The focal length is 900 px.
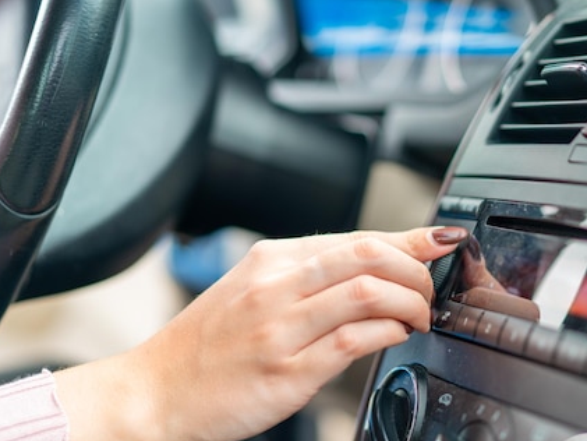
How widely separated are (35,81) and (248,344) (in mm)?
222

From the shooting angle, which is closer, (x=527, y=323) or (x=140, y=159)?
(x=527, y=323)

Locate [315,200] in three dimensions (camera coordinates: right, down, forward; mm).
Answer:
(29, -26, 1167)

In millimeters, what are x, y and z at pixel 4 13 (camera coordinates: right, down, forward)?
(-277, -199, 885)

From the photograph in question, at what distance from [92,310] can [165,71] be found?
740 mm

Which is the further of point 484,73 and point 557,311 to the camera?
point 484,73

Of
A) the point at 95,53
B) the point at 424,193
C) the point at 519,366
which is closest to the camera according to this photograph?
the point at 519,366

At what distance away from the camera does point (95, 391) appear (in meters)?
0.58

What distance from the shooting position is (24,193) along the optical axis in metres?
0.61

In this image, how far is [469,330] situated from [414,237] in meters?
0.07

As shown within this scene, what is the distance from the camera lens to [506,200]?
0.57 m

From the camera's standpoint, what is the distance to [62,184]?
63 cm

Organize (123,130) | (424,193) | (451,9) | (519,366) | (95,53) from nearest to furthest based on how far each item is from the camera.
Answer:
1. (519,366)
2. (95,53)
3. (123,130)
4. (424,193)
5. (451,9)

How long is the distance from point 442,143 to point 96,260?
0.43m

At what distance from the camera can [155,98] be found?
36.3 inches

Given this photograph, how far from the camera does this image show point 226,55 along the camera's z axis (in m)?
1.16

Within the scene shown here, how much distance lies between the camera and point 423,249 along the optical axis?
546 millimetres

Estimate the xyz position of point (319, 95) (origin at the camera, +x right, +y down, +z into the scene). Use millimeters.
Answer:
(39, -180, 1309)

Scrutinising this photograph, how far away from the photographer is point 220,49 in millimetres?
1119

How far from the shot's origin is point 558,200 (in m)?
0.53

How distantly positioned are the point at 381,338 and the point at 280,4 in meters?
1.12

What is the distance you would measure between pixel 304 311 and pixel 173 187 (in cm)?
44

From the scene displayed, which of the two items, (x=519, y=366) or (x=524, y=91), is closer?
(x=519, y=366)
